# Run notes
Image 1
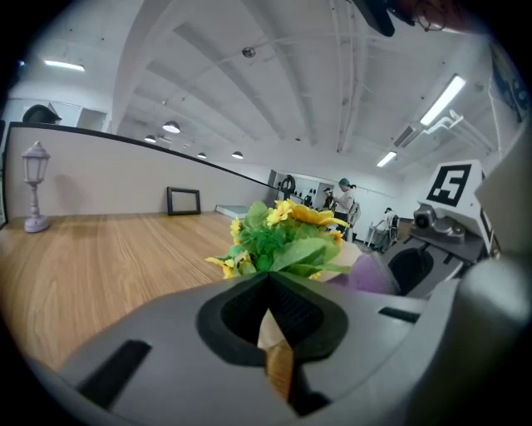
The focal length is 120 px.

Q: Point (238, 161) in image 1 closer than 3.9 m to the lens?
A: no
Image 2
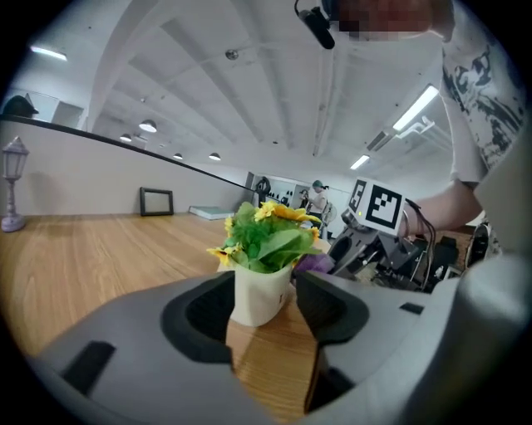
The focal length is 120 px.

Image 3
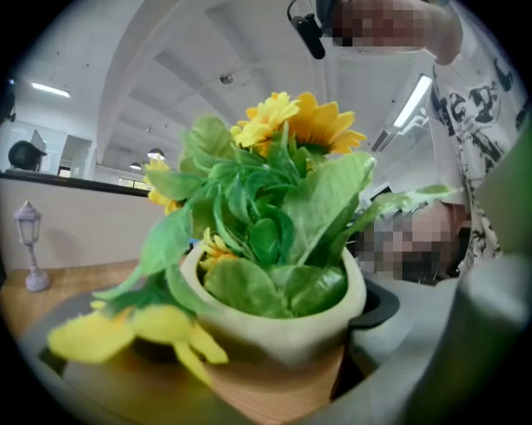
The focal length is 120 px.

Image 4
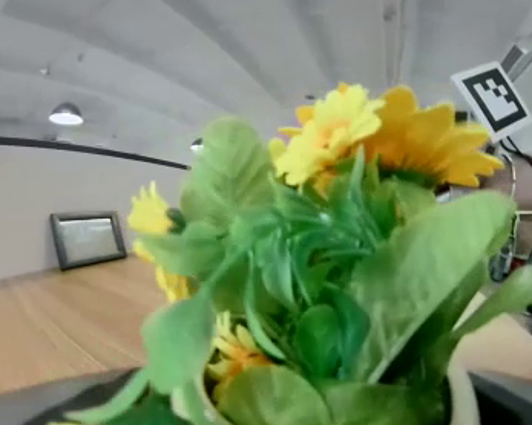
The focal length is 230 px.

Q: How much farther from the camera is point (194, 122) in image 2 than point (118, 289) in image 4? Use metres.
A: 3.64
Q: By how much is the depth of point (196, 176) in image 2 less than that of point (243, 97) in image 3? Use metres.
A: 1.81
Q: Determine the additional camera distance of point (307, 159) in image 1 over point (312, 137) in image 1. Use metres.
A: 0.80
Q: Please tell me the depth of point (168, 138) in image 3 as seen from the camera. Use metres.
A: 3.50
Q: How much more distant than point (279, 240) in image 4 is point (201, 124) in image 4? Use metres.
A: 6.16
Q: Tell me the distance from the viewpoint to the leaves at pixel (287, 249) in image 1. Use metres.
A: 0.13
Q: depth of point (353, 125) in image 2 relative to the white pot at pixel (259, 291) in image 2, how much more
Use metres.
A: 2.47
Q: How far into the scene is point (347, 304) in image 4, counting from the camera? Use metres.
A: 0.07
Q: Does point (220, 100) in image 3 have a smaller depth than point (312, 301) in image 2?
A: no
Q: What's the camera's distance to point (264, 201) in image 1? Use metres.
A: 1.22
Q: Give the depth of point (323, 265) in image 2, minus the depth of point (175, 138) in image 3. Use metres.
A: -3.38
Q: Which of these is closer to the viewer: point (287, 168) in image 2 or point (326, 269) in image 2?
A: point (326, 269) in image 2
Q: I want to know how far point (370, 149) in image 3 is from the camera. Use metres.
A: 2.99
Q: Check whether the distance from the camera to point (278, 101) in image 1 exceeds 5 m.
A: no
